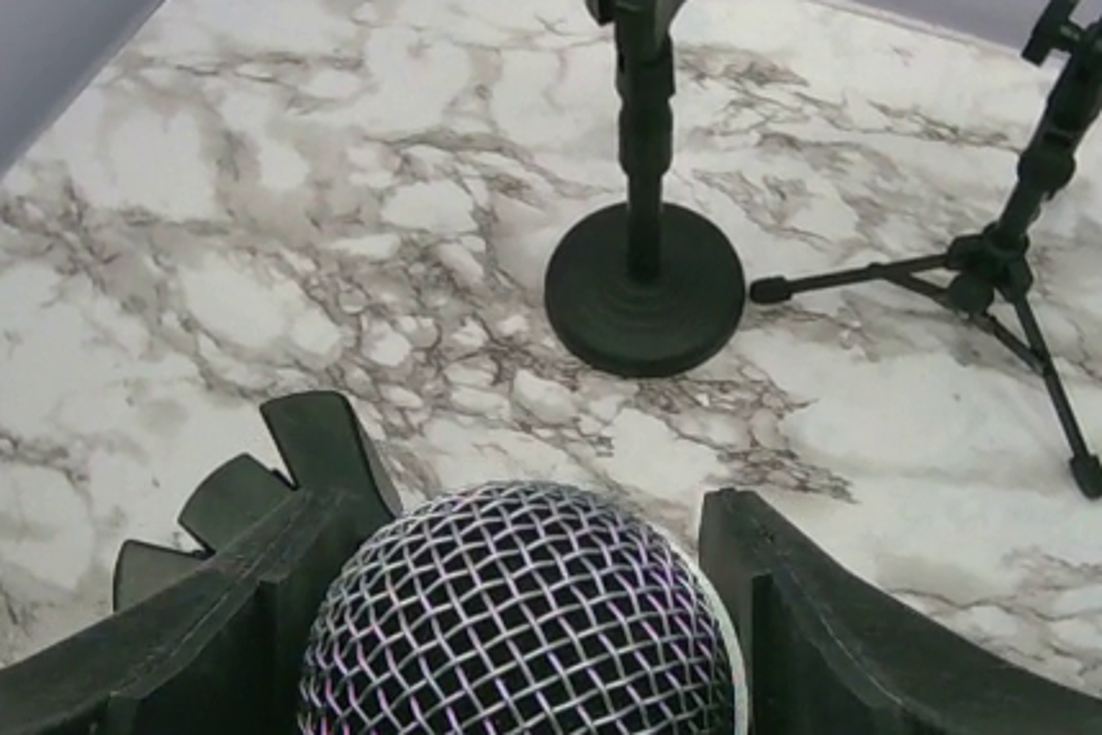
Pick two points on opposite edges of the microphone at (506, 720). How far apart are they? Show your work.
Real size ≈ 4.7 cm
Edges: (299, 720), (746, 720)
Size in pixels = 746 − 299 = 447 px
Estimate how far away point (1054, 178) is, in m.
0.402
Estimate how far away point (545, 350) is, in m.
0.547
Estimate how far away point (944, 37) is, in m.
0.643
